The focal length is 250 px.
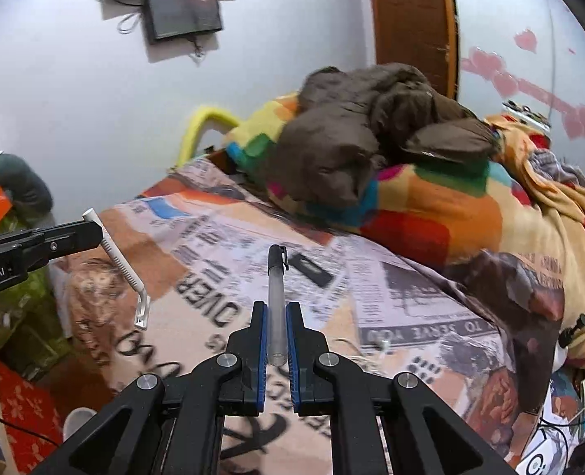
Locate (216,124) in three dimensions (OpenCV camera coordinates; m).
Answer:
(-0.421, -0.652, 1.306)

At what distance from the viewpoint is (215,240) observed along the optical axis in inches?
17.20

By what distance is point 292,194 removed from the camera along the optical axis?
0.46 meters

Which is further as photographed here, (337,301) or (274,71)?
(274,71)

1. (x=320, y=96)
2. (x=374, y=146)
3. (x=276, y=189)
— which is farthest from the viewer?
(x=276, y=189)

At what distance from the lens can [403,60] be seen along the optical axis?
1929 mm

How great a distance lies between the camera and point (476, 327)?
259 mm

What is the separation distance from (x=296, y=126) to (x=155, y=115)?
1.00 metres

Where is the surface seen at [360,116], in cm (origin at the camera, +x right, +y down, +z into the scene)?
(12.1, -21.1, 39.8)

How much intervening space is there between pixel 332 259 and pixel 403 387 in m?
0.31

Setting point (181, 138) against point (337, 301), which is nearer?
point (337, 301)

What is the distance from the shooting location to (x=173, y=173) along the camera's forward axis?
26.57 inches

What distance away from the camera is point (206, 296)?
344 mm

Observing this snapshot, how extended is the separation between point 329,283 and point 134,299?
0.998ft

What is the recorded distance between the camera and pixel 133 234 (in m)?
0.44

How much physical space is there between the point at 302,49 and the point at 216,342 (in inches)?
77.63

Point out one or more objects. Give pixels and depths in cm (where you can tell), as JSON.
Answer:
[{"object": "small flat black rectangle", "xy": [312, 270], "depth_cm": 36.1}, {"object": "clear-barrelled pen", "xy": [276, 301]}, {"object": "white disposable razor", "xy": [121, 264], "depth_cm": 14.8}]

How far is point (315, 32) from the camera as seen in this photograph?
1.51 metres
